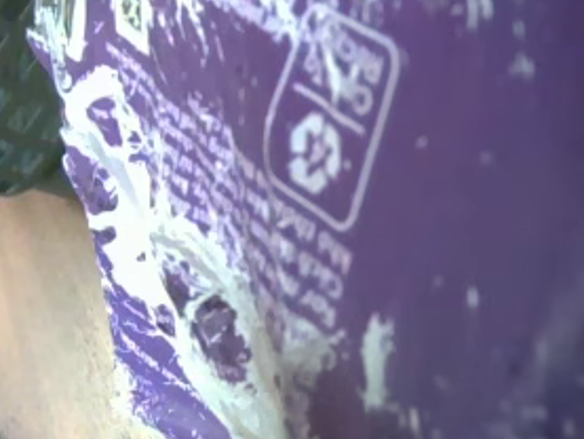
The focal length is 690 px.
- Give the depth of pixel 13,309 relative to the camera.
(a) 1.522 metres
(b) 0.601 metres
(c) 0.956 metres
- (b) 0.601 metres
- Give the depth of pixel 20,226 relative to the camera.
(a) 1.288 metres
(b) 0.635 metres
(c) 0.904 metres
- (b) 0.635 metres
- Give the depth of pixel 117,391 relative to the camera.
(a) 0.483 metres
(b) 1.849 metres
(c) 3.618 metres
(d) 0.945 metres
- (a) 0.483 metres
- Give the depth of pixel 74,391 relative to the camera.
(a) 0.512 metres
(b) 1.627 metres
(c) 2.898 metres
(d) 0.913 metres
- (a) 0.512 metres
- Give the depth of pixel 87,336 relative to the camera.
(a) 0.523 metres
(b) 1.076 metres
(c) 2.214 metres
(d) 0.254 metres
- (a) 0.523 metres
- Now find how far pixel 74,391 is from pixel 87,336.
(a) 0.018 metres
(b) 0.037 metres
- (b) 0.037 metres
- Give the 3D distance separating pixel 117,391 and pixel 13,309.
(a) 0.162 metres
(b) 0.115 metres
- (a) 0.162 metres
